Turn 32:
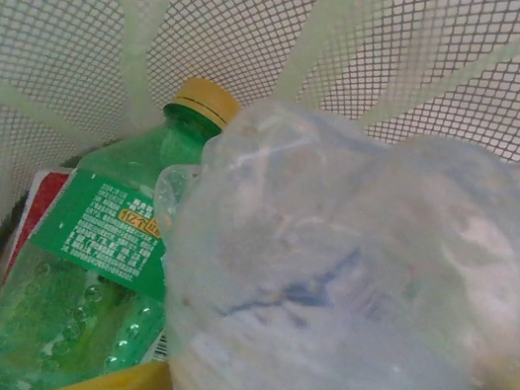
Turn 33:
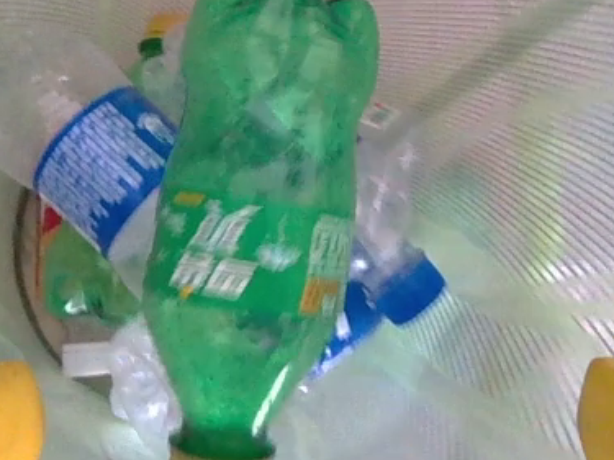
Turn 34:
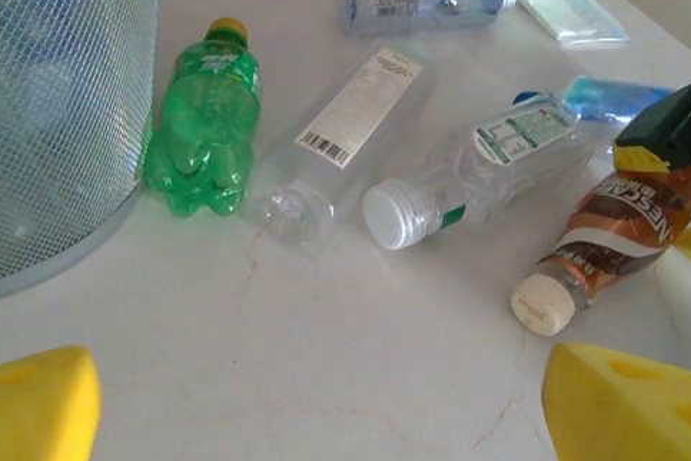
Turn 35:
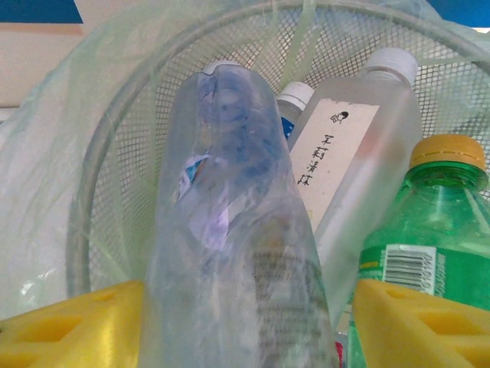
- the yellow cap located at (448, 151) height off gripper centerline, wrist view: 2.7 cm up
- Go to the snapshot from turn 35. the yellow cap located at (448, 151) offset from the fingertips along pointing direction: 5.9 cm
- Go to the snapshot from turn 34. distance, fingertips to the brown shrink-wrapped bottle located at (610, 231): 29.4 cm
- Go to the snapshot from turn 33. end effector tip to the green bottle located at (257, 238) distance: 6.1 cm
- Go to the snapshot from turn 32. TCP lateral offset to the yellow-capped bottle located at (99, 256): 7.9 cm to the left
